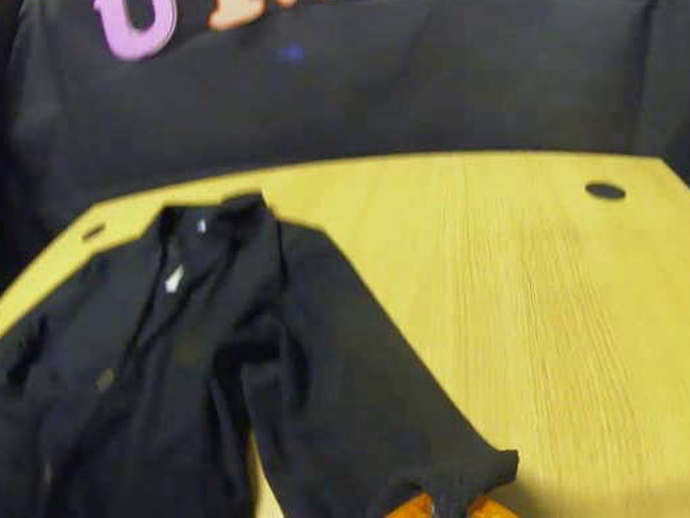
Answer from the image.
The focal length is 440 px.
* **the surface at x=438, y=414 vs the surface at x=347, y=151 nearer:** The surface at x=438, y=414
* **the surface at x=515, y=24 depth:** 57.9cm
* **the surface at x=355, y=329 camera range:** 35.2cm
